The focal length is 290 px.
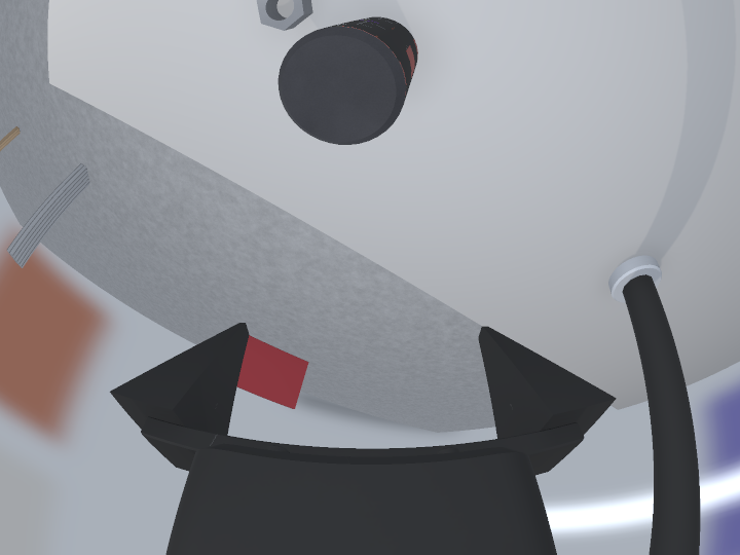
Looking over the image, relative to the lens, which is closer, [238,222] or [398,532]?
[398,532]

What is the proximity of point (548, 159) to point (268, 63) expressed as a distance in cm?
28.0

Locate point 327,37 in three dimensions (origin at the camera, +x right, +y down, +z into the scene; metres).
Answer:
(-0.019, -0.107, 0.100)

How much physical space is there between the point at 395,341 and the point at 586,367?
1706 mm

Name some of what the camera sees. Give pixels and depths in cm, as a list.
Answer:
- nut (275, 17): 16.5 cm
- can (348, 79): 11.6 cm

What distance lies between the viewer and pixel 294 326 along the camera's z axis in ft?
7.74

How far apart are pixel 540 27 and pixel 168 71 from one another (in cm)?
36.3

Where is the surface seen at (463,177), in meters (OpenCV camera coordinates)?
(0.094, -0.102, 0.277)

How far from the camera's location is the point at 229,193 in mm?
1301

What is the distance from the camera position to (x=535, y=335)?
486mm

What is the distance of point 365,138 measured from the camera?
5.58 inches

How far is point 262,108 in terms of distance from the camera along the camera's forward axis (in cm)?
25.0

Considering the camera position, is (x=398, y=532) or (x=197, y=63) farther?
(x=197, y=63)

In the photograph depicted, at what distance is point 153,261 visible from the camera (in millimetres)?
2036

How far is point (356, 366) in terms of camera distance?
283.8 cm

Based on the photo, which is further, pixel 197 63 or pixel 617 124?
pixel 197 63

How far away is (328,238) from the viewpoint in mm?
1440

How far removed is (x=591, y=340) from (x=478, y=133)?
49.1 cm
